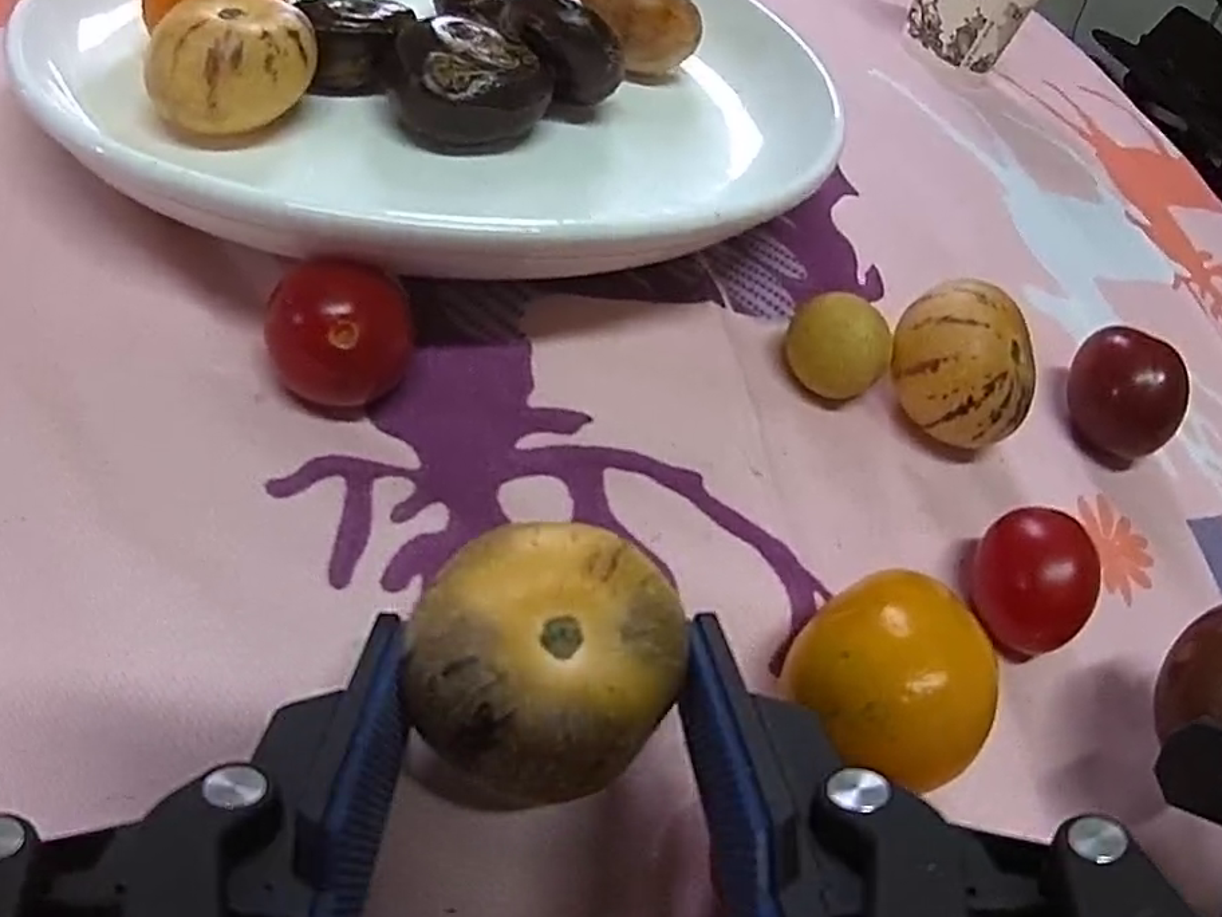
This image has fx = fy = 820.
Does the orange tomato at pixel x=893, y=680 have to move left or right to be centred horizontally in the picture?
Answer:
left
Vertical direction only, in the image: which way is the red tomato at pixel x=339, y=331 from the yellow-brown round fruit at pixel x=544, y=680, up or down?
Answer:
up
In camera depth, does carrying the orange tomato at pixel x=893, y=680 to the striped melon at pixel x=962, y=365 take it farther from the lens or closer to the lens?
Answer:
farther
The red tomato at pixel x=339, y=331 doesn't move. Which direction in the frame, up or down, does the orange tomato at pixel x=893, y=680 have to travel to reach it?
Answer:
up
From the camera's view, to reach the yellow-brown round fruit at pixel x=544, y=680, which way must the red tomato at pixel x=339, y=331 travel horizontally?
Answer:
right
